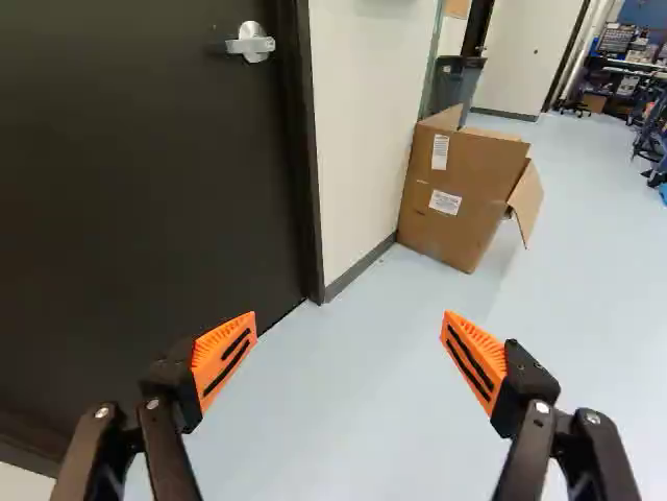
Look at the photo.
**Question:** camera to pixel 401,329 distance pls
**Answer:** Approx. 105.8 centimeters

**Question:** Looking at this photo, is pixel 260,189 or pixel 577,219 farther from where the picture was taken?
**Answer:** Pixel 577,219

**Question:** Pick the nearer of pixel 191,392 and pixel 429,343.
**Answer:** Pixel 191,392

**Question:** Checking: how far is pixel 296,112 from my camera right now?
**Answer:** Approx. 68.3 centimeters

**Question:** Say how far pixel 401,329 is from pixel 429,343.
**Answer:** Approx. 12.4 centimeters

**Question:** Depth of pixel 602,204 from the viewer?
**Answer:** Approx. 195.8 centimeters

